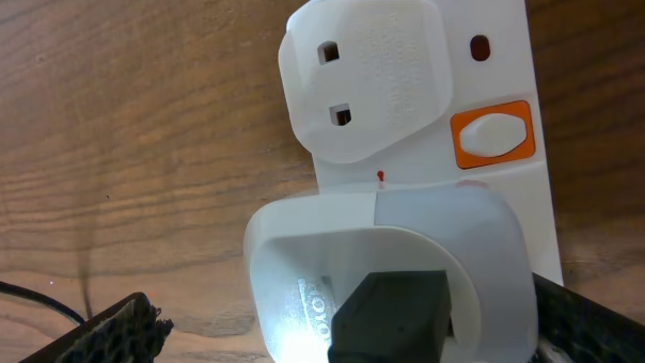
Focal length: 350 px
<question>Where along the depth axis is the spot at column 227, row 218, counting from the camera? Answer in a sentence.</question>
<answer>I'd say 15.8 cm.</answer>
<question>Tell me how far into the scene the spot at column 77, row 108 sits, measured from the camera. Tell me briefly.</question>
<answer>Approximately 17.9 cm.</answer>
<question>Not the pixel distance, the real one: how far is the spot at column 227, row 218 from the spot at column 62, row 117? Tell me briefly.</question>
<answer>Approximately 11.4 cm.</answer>
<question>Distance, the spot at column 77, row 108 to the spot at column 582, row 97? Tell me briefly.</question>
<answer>Around 22.1 cm.</answer>
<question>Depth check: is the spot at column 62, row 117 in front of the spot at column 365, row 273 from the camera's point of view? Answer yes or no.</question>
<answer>No</answer>
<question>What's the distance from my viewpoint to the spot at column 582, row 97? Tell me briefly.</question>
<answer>About 10.6 cm from the camera.</answer>
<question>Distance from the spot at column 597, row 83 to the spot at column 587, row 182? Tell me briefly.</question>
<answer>Best guess: 3.0 cm.</answer>
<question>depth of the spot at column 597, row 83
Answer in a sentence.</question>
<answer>That's 10.4 cm.</answer>
